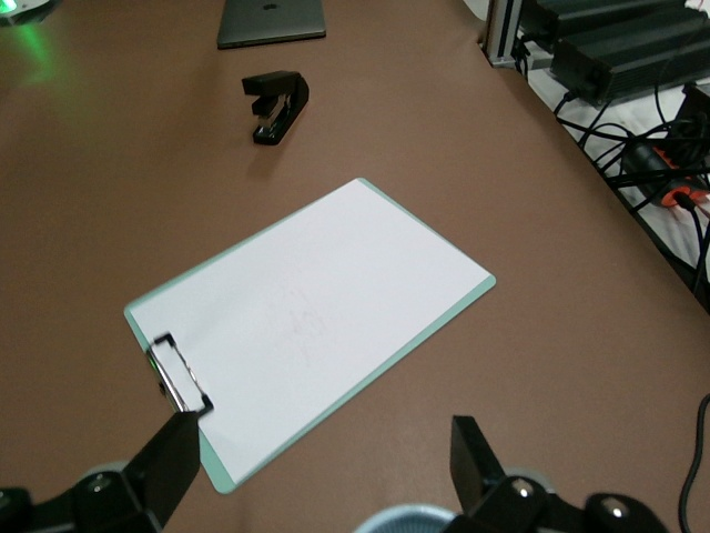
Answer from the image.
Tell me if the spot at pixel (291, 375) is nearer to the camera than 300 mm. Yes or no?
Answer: no
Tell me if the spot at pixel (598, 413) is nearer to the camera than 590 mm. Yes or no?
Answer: yes
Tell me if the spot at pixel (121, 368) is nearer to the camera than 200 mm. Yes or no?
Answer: no
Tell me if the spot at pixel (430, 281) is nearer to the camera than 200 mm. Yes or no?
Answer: no
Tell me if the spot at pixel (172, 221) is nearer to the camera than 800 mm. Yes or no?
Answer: yes
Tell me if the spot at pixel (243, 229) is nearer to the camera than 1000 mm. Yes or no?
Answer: yes
